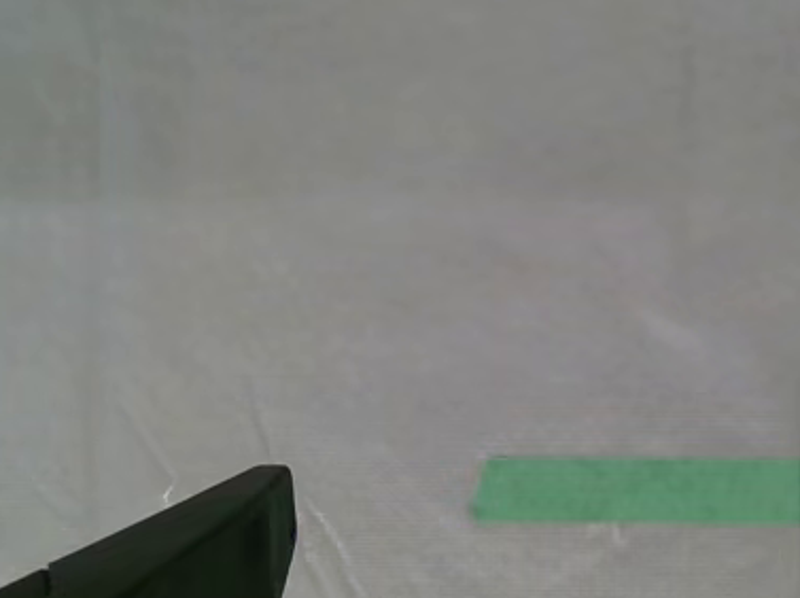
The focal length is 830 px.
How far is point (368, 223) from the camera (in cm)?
24.2
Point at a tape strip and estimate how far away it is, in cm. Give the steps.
Pixel: (669, 490)
Opposite edges: (769, 461), (769, 522)
Size in pixels = 522 − 461 = 61 px
Real size ≈ 1.8 cm
Distance from the camera = focal length × real size ÷ size in pixels = 830 × 1.8 ÷ 61 = 24.5 cm
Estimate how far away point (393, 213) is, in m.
0.242
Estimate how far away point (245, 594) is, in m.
0.091
